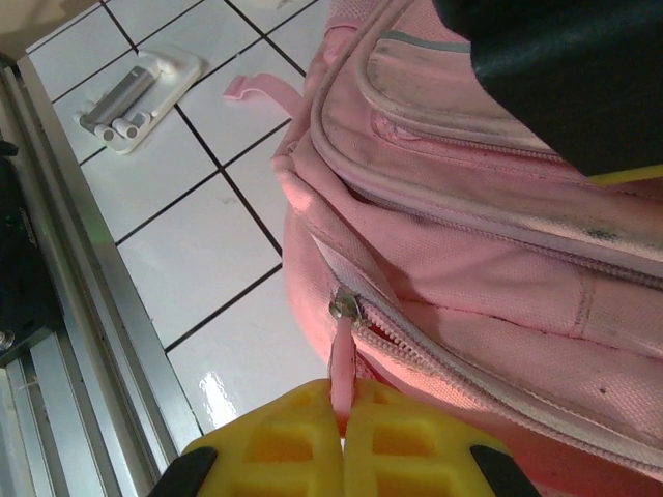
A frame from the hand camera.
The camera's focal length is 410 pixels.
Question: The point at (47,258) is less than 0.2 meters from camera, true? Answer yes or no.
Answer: no

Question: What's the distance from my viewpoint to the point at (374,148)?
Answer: approx. 0.168 meters

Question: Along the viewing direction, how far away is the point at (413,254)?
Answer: approx. 0.147 meters

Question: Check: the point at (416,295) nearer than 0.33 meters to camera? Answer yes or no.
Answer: yes

